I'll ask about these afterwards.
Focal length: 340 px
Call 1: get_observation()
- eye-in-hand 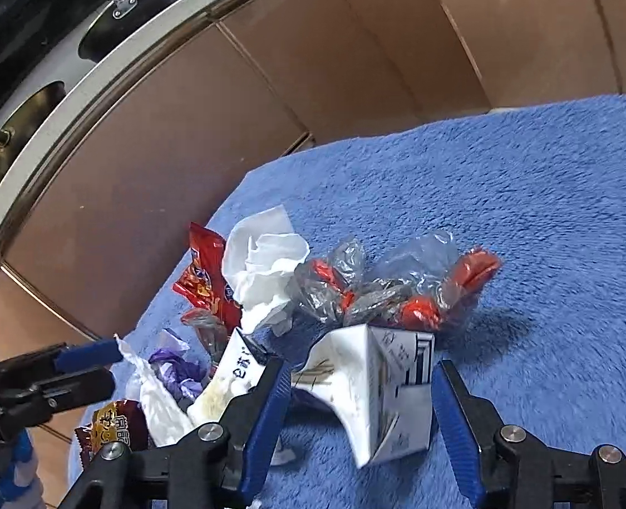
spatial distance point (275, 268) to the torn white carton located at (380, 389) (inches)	4
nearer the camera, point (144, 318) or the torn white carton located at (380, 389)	torn white carton located at (380, 389)
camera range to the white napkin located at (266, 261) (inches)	8
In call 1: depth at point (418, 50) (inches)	30
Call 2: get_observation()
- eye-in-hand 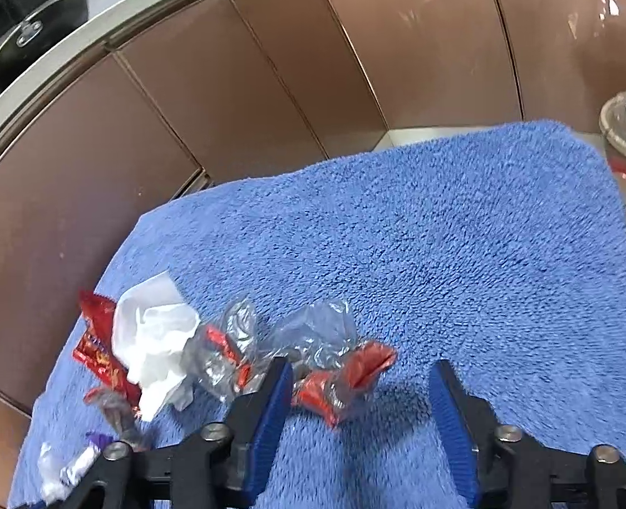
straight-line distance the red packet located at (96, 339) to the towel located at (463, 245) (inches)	10
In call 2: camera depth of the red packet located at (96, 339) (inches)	8
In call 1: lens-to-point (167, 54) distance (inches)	19
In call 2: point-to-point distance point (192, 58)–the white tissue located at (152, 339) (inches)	24
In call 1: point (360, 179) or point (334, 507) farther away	point (360, 179)
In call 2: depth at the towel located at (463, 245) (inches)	7
